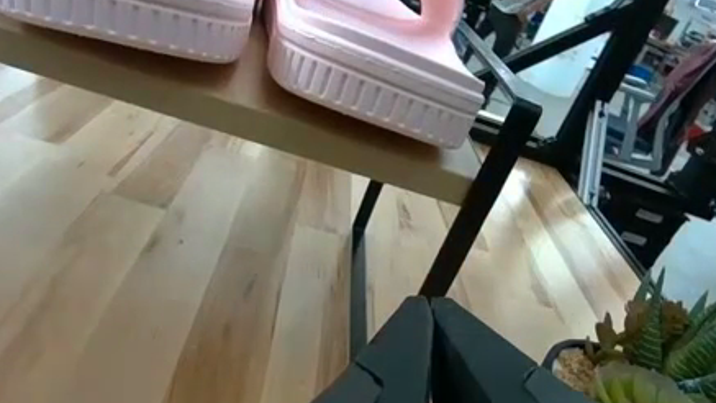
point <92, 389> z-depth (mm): 237
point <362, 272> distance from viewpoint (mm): 383
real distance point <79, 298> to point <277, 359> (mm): 107
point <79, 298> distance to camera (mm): 280
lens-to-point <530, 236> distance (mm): 542
